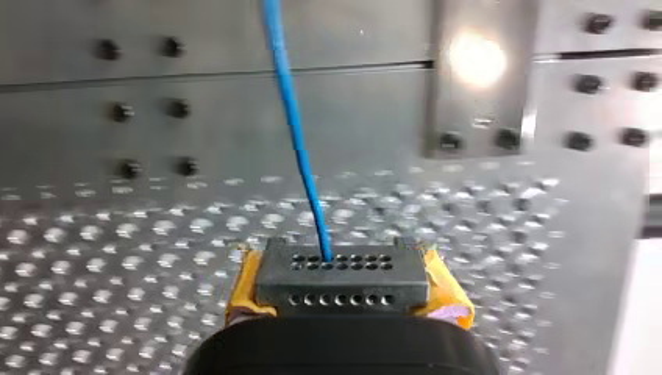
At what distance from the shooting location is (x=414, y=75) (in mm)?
241

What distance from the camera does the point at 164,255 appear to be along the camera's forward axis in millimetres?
268

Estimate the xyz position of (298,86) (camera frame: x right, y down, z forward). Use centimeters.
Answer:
(-1.7, -5.8, 24.0)

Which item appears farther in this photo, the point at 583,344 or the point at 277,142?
the point at 583,344

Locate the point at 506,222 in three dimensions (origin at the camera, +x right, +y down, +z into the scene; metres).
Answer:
(0.099, 0.013, 0.269)

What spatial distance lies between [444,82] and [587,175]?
9.9cm

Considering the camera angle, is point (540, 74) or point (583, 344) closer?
point (540, 74)

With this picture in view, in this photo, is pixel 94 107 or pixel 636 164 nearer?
pixel 94 107

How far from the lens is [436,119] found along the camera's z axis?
24.5 centimetres

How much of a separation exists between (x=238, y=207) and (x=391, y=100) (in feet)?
0.33

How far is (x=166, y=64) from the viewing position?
0.769 feet

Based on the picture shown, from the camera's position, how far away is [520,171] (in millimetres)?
260

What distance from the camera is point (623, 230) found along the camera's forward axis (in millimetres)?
274

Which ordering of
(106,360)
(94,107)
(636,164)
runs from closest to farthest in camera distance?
(94,107) < (636,164) < (106,360)

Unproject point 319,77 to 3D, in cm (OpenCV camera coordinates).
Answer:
(-0.7, -6.3, 23.9)

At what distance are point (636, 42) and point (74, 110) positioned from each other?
0.944 feet

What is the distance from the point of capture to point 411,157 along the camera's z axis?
0.835 ft

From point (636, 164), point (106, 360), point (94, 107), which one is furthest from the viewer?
point (106, 360)

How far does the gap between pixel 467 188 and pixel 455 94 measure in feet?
0.17

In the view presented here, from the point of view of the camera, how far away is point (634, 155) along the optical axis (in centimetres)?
25.9

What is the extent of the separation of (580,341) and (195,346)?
239 mm

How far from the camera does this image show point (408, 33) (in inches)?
9.21

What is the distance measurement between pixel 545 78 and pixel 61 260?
11.04 inches
